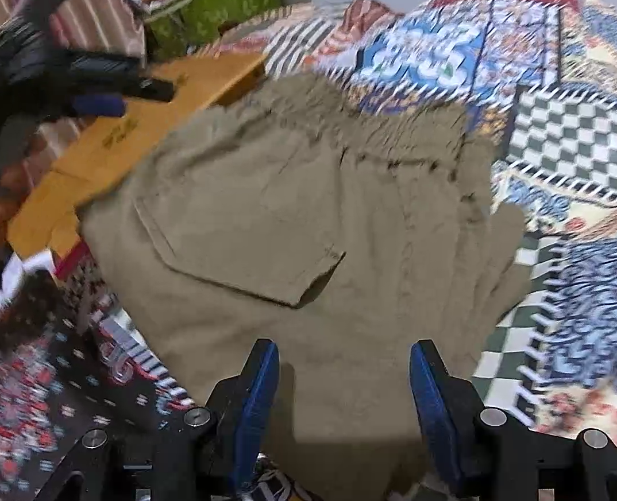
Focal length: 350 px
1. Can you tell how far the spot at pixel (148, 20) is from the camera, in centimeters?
115.3 cm
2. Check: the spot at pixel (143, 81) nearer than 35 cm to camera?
yes
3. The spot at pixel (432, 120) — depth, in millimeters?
193 mm
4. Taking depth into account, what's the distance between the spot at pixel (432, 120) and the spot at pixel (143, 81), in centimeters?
19.3 cm
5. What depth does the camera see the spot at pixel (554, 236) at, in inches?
7.6 in
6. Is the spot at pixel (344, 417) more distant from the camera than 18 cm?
no
